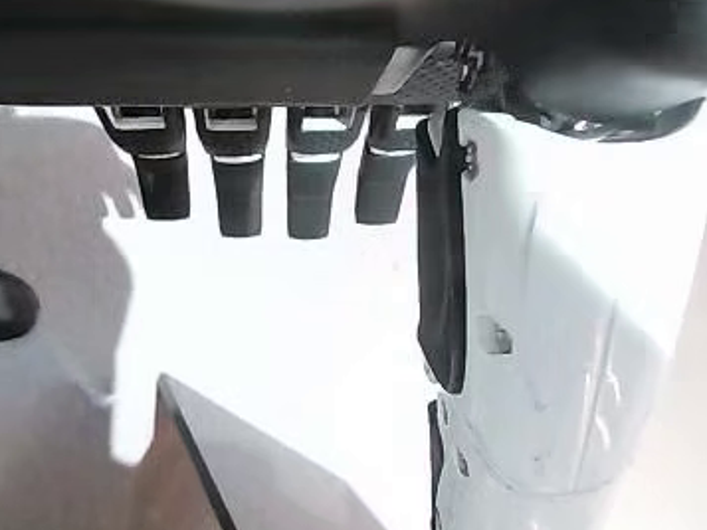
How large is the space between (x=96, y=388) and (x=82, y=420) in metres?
0.031

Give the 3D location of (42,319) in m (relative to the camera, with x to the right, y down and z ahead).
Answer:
(-0.275, 0.048, 0.539)

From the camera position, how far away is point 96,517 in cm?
57.0

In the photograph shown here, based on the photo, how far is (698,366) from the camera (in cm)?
100.1

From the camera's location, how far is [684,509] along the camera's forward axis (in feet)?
3.314

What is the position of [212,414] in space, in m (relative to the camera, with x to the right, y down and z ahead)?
(-0.132, 0.139, 0.585)

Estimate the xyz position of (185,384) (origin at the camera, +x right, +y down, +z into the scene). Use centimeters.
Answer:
(-16.4, 11.6, 60.5)

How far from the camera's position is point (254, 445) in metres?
0.587

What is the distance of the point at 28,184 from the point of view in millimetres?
525

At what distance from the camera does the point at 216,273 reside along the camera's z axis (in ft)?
2.014

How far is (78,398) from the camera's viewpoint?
0.557m

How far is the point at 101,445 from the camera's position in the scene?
56.9cm

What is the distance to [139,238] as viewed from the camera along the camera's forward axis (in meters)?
0.574

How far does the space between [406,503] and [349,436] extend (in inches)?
4.58
